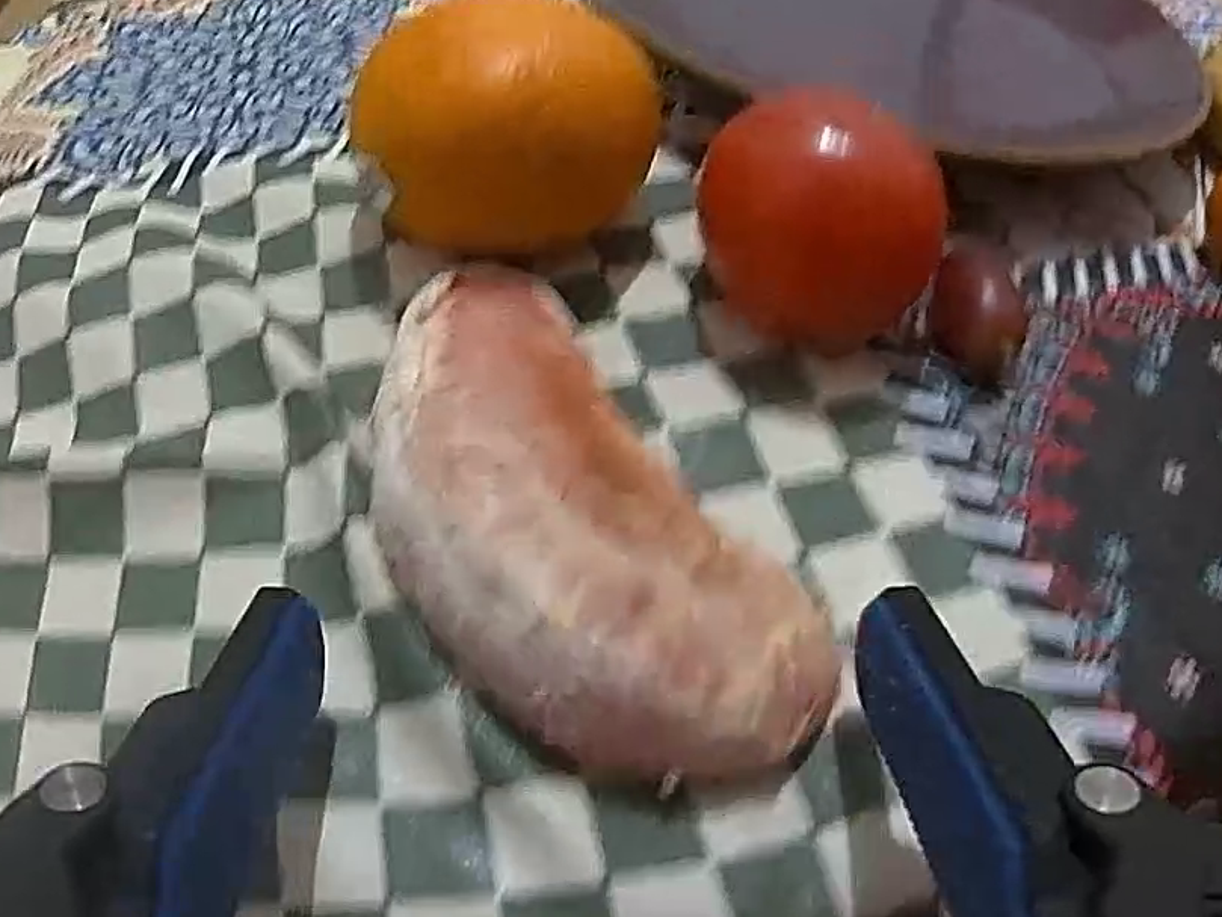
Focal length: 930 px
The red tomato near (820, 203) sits 15.2 cm from the camera.
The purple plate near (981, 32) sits 26.9 cm from the camera.
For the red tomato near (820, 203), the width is 4.5 cm.
